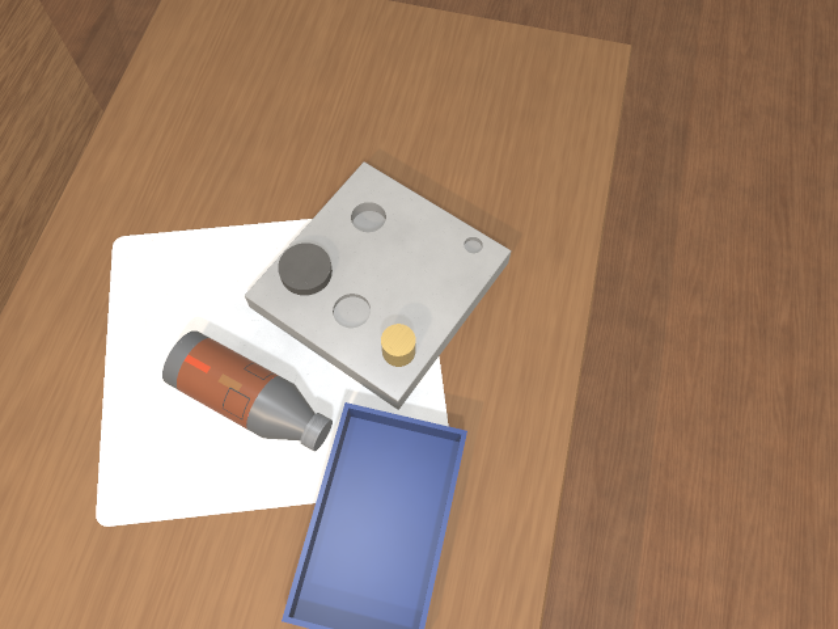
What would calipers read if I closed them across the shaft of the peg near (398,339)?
1.2 inches

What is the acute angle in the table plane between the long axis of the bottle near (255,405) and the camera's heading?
62 deg

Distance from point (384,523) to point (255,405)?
5.7 inches

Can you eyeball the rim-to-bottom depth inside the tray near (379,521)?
1.0 inches

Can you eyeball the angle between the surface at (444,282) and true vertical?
90 deg

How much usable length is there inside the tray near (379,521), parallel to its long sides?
6.7 inches

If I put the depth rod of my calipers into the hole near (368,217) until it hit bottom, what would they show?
0.6 inches

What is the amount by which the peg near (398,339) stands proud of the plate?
1.0 inches

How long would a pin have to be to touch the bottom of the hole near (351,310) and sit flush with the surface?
0.3 inches

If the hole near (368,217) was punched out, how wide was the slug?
1.3 inches

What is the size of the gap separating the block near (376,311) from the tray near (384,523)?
0.5 inches

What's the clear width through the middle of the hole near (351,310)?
1.4 inches

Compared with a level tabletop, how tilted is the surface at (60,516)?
0 deg

